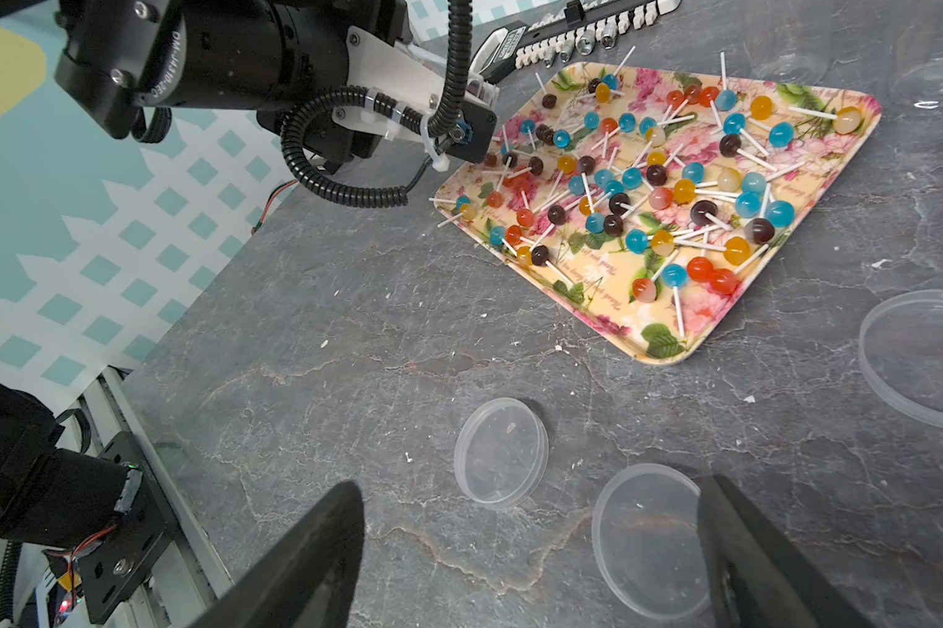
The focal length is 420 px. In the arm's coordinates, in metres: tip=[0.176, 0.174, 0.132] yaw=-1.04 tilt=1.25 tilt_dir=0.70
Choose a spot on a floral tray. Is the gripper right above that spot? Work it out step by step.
Floral tray: pixel (662, 354)
Spot straight below the gripper: (655, 597)
Offset right in the picture ≈ 0.026 m
Offset up in the picture ≈ 0.102 m
Picture right, in the arm's axes = (cos(yaw), sin(yaw)) = (cos(-1.04), sin(-1.04)) = (0.506, -0.862)
Picture up, in the arm's axes = (-sin(yaw), cos(yaw)) = (0.862, 0.506)
Move = offset right × picture right + offset up × picture up = 0.026 × (0.506, -0.862) + 0.102 × (0.862, 0.506) = (0.101, 0.029) m
New position = tip + move = (0.176, 0.174) + (0.101, 0.029) = (0.277, 0.203) m
Distance to move = √(0.101² + 0.029²) = 0.105 m
Lined up (within 0.02 m)? 0.105 ≥ 0.02, so no
